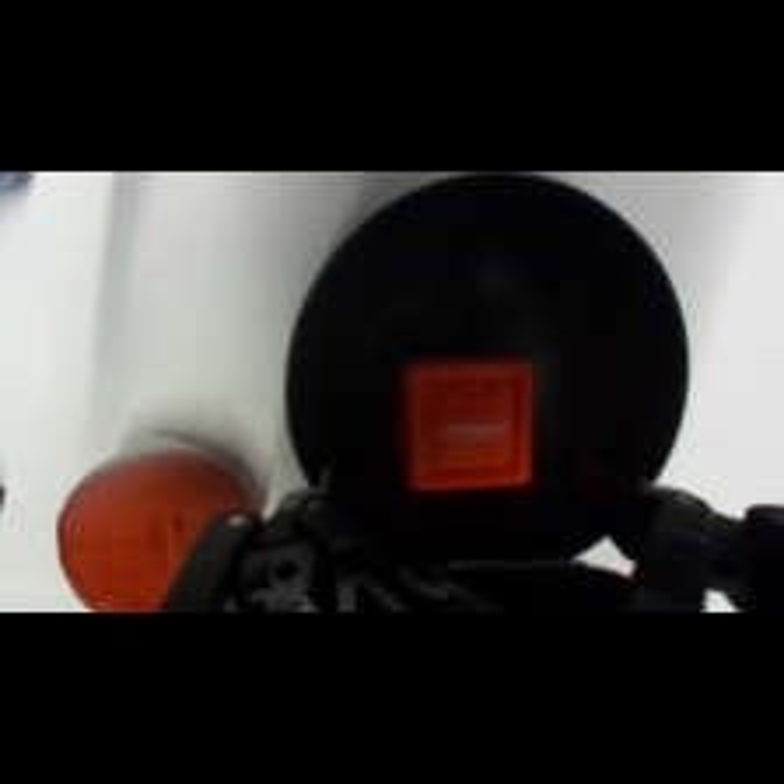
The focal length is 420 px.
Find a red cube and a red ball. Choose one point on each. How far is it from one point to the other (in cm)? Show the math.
Red cube: pixel (463, 428), depth ~ 17.8 cm
Red ball: pixel (141, 526), depth ~ 16.6 cm
Gap in the image plane ~ 13.4 cm
Depth gap = 17.8 - 16.6 = 1.2 cm
Straight-line distance = sqrt(gap in the image plane**2 + depth gap**2) = sqrt(13.4**2 + 1.2**2) = 13.5 cm
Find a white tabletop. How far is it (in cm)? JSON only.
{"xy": [176, 299], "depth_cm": 21.6}
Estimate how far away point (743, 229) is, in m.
0.25
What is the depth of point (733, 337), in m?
0.25
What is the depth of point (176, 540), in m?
0.17
